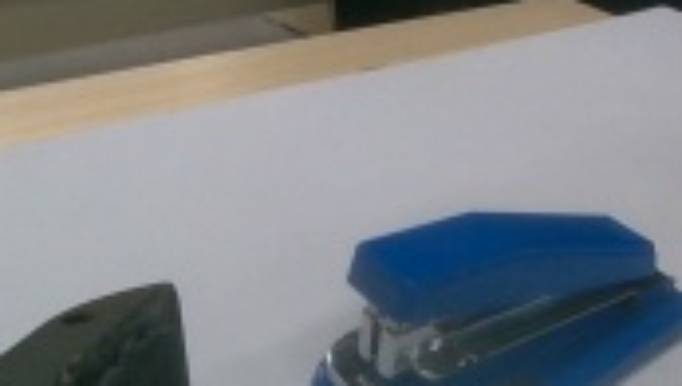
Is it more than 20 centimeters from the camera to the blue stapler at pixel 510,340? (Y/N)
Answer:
Y.
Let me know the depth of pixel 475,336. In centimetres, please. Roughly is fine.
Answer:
Roughly 24 centimeters.
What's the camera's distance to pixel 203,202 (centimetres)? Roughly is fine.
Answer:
Roughly 35 centimeters.
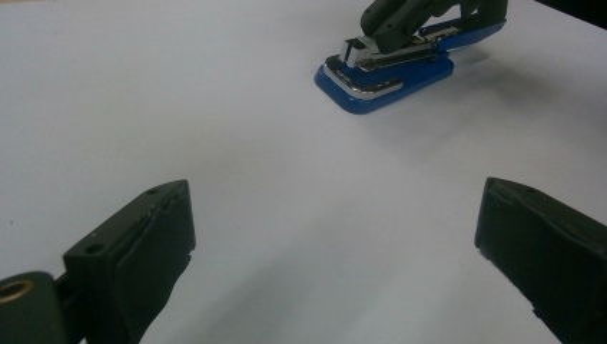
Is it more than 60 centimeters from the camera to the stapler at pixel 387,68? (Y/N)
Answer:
N.
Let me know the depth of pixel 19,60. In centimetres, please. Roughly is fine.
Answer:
Roughly 22 centimeters.
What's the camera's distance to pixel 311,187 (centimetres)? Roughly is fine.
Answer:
Roughly 18 centimeters.
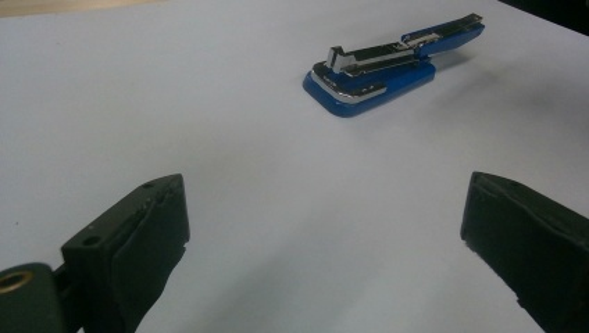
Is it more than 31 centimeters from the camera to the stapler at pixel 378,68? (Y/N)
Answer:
N.
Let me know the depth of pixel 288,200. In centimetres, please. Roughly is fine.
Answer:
Roughly 18 centimeters.
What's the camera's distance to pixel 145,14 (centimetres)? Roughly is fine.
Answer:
Roughly 30 centimeters.
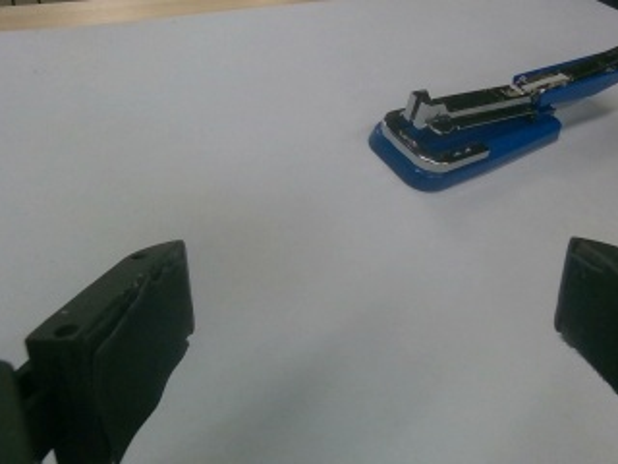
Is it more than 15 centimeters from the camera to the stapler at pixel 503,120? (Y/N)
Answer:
Y.
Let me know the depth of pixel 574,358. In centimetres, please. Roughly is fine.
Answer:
Roughly 17 centimeters.
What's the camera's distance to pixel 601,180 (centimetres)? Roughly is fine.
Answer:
Roughly 25 centimeters.
